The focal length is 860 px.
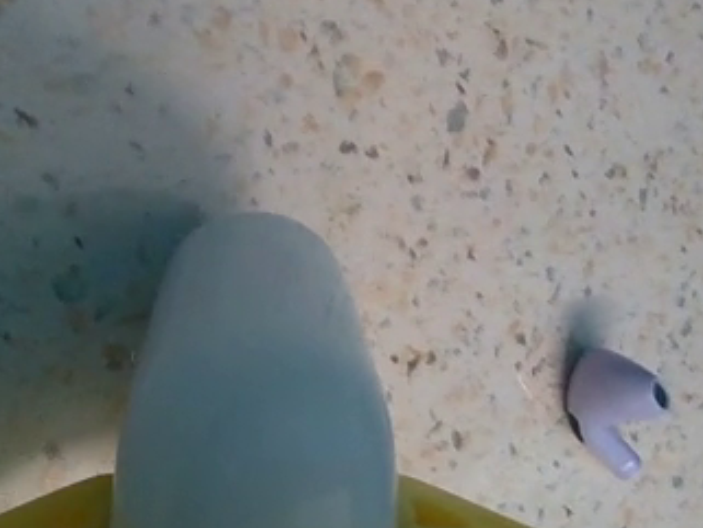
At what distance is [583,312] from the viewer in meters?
0.167

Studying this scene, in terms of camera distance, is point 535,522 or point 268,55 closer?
point 268,55

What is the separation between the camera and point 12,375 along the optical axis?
9.7cm

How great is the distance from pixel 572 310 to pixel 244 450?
117mm

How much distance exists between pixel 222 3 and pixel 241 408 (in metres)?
0.064

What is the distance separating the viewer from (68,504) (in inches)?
3.01

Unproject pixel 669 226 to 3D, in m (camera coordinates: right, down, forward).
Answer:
(0.063, -0.008, 0.180)

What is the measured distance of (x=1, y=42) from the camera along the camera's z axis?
0.290ft

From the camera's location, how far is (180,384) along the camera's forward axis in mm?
61

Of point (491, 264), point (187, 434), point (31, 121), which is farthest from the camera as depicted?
point (491, 264)

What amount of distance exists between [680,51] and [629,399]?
0.222 feet

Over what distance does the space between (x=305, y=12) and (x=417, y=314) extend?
0.168 feet

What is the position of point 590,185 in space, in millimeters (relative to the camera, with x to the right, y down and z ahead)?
(43, -15, 161)

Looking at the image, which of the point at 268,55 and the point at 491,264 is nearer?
the point at 268,55

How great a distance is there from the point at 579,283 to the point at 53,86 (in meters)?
0.106

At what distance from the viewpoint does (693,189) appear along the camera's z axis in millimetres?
183

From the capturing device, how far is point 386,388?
137 mm

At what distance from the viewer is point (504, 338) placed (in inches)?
6.04

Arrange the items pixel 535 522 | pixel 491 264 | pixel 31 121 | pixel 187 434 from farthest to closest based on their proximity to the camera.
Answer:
pixel 535 522 → pixel 491 264 → pixel 31 121 → pixel 187 434

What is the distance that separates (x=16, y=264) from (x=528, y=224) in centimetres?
9.0

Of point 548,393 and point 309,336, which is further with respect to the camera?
point 548,393

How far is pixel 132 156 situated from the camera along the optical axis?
101mm

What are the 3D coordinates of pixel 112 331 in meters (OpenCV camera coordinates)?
(-0.030, 0.009, 0.104)
